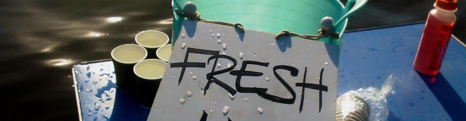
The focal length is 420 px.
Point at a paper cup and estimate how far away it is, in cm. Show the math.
Location: (148, 79)
Edges: (143, 106), (153, 58)
Apparent size = sqrt((153 - 143)^2 + (106 - 58)^2) = 49 px
Real size ≈ 9.5 cm
Distance = focal length * real size / apparent size = 420 * 9.5 / 49 = 81.4 cm
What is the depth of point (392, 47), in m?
1.077
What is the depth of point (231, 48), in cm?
63.0
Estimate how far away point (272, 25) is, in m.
0.708
